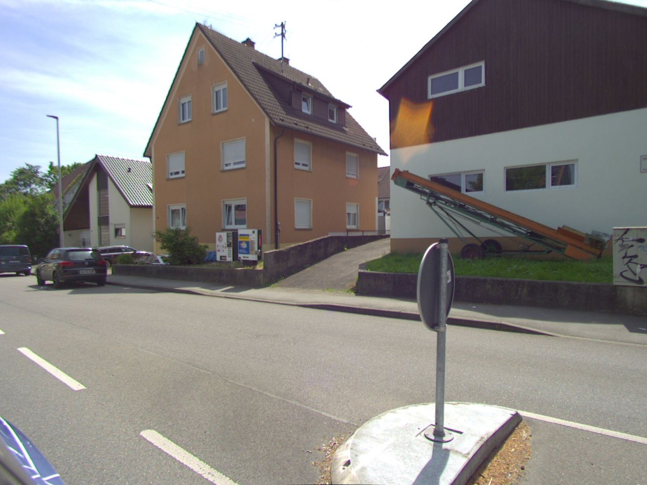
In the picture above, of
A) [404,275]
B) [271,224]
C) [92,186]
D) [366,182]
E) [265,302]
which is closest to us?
[404,275]

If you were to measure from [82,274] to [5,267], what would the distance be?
1362 cm

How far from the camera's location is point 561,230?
31.9 ft

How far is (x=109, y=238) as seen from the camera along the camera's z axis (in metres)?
31.3

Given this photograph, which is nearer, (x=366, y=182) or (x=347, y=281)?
(x=347, y=281)

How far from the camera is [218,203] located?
20317 millimetres

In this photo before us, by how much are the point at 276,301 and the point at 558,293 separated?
660cm

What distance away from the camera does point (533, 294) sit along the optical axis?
7.91 meters

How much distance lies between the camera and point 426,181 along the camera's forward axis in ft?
39.6

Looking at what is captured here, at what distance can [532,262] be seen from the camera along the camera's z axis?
9.79 metres

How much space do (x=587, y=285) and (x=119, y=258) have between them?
2654 cm

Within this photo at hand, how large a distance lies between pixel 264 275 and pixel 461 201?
21.5ft

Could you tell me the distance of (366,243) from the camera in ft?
61.4

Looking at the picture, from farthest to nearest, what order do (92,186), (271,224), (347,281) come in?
(92,186), (271,224), (347,281)

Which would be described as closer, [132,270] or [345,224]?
[132,270]

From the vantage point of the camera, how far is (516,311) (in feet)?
24.7

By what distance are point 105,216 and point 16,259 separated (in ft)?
23.5

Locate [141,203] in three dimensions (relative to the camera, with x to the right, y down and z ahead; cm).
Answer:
(-1299, -270, 2939)

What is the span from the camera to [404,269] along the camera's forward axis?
10180 millimetres

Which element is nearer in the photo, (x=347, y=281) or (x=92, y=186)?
(x=347, y=281)

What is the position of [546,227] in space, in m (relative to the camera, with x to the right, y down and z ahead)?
(5.62, -0.38, 9.97)

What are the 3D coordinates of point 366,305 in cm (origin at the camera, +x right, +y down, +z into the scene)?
(96, 137, 895)

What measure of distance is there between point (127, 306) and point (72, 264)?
751 centimetres
